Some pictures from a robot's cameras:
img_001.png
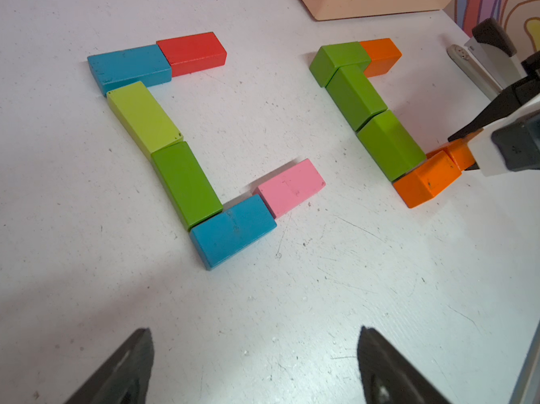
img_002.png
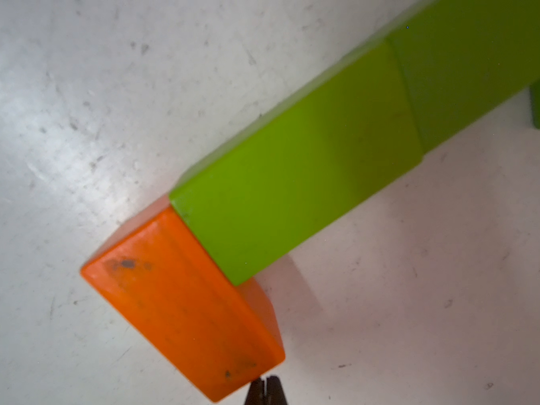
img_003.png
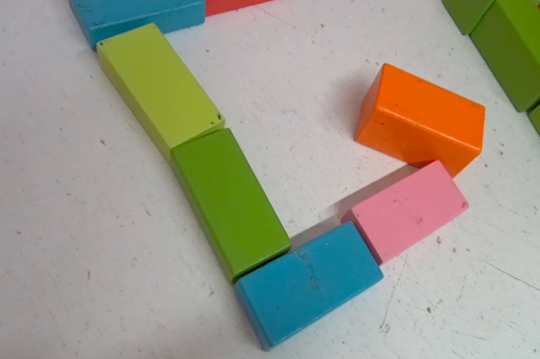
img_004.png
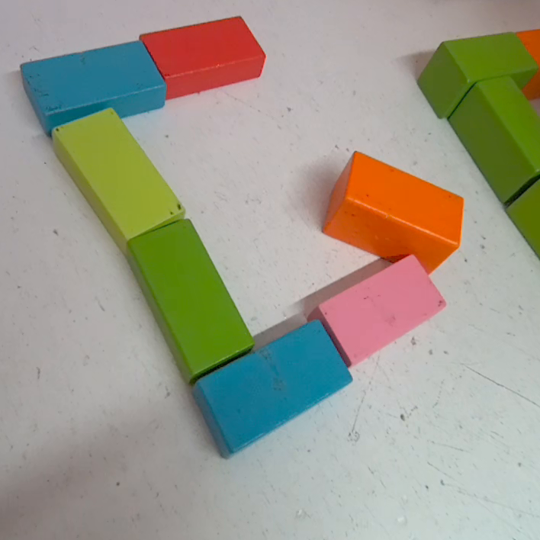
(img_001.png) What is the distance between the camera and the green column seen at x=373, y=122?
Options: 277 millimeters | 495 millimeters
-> 277 millimeters
